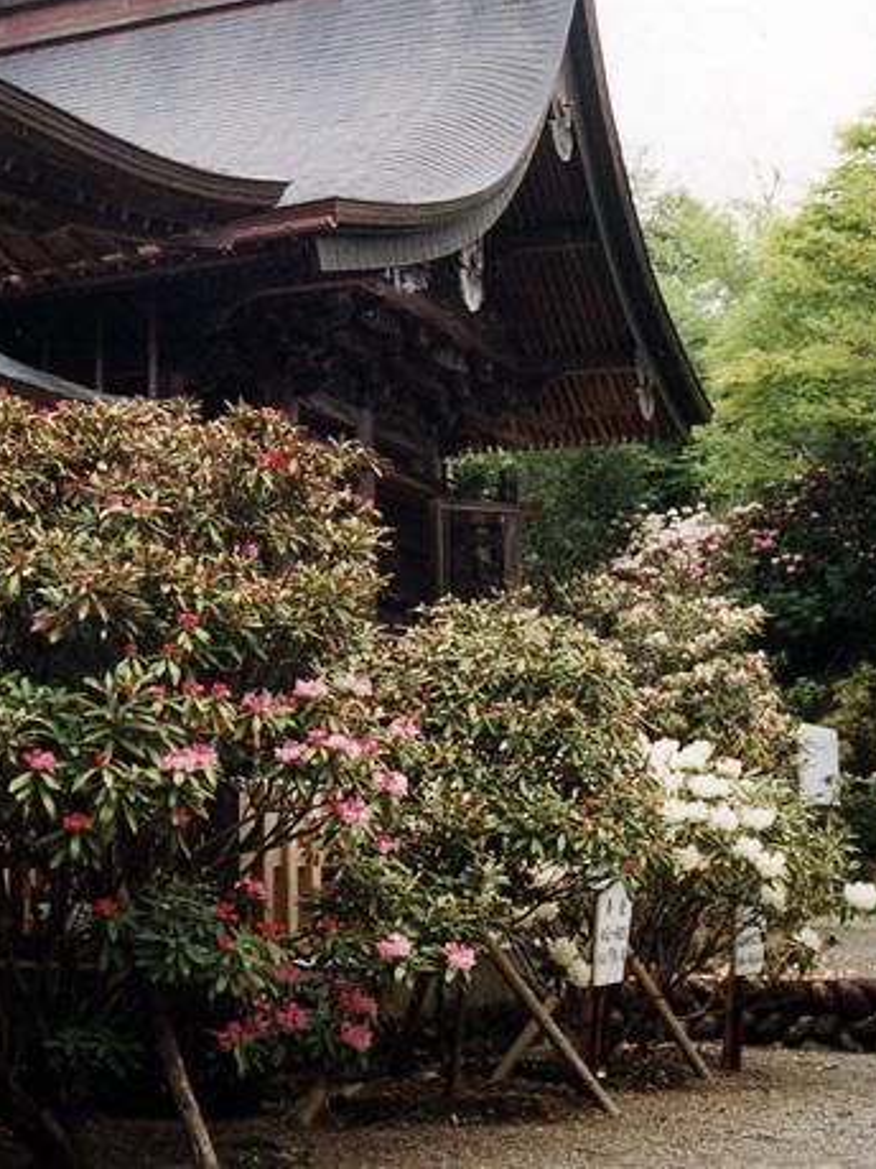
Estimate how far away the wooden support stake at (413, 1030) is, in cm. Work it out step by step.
Endpoints: (423, 974), (399, 1074)
Actual span ≈ 40.9 cm
Span in the image = √((423 - 399)² + (1074 - 974)²) = 103 px
Focal length ≈ 1890 px
Depth = focal length · actual span / span in the image = 1890 · 40.9 / 103 = 750.5 cm
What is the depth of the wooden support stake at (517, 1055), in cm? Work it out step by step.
Endpoints: (536, 1024), (494, 1084)
Actual span ≈ 29.7 cm
Span in the image = √((536 - 494)² + (1084 - 1024)²) = 73 px
Depth = focal length · actual span / span in the image = 1890 · 29.7 / 73 = 768.9 cm
